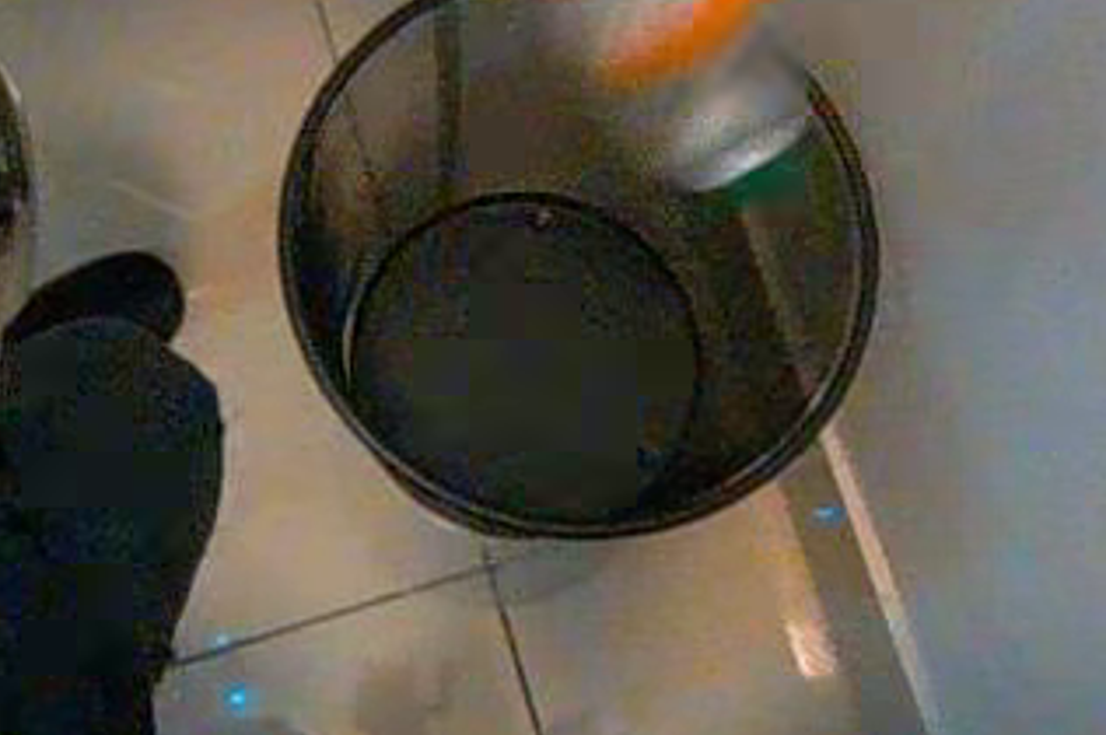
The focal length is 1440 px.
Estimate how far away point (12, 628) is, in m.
0.073
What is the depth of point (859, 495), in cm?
68.8
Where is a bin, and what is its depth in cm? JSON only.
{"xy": [337, 162], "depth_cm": 69.7}
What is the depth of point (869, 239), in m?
0.586
